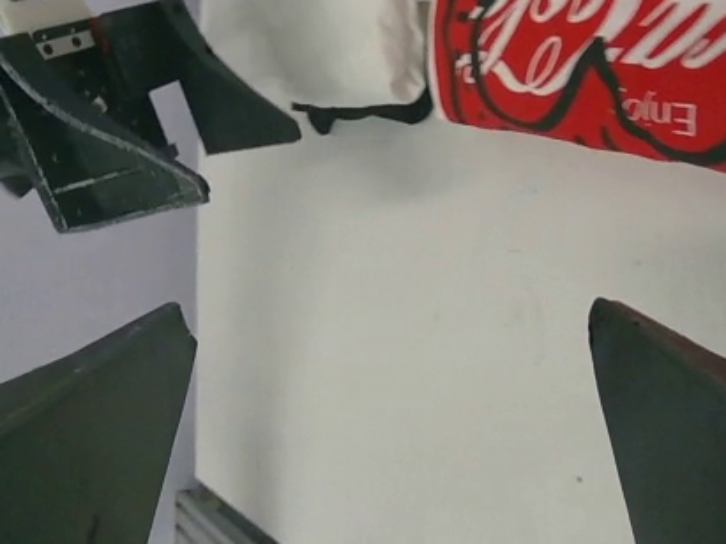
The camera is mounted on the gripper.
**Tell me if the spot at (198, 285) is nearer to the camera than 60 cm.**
no

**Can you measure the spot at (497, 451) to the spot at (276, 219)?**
~36.2 cm

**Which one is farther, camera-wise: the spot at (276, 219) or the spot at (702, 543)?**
The spot at (276, 219) lies farther out.

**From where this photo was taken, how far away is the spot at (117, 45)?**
The camera is 40.8 cm from the spot at (117, 45).

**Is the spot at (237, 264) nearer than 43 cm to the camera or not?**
no

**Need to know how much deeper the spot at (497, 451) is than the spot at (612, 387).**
Depth difference is 27.1 cm.

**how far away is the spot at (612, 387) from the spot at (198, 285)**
My estimate is 81.2 cm.

